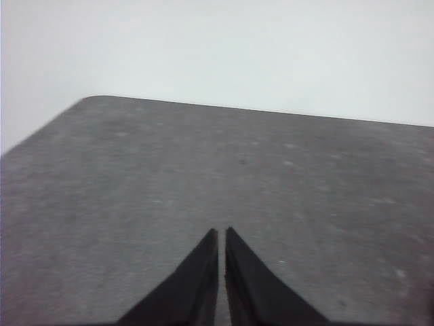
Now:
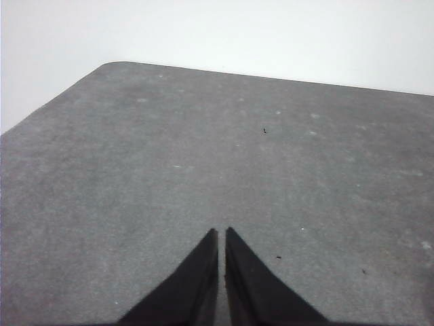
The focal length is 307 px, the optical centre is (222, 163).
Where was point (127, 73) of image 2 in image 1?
[106, 106]
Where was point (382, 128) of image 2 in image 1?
[354, 157]
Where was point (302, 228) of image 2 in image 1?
[281, 261]
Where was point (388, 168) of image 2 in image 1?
[361, 196]
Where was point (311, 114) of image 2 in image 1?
[287, 144]
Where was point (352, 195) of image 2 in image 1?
[328, 225]
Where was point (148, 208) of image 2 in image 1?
[126, 246]
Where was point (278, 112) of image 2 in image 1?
[255, 143]
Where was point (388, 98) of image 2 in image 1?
[359, 127]
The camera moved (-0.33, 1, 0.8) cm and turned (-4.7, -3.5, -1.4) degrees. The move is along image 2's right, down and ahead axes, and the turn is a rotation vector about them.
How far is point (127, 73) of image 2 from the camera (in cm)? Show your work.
In image 1: (106, 106)
Lens distortion: small
Without the rotation = (106, 106) rotated by (4.7, 3.5, 1.4) degrees = (127, 78)
Disparity in y = 78 - 73 = 5 px, too small to triangulate
Depth ~ 65.1 cm
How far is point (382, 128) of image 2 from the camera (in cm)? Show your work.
In image 1: (354, 157)
Lens distortion: small
Without the rotation = (354, 157) rotated by (4.7, 3.5, 1.4) degrees = (378, 135)
Disparity in y = 135 - 128 = 7 px, too small to triangulate
Depth ~ 53.0 cm
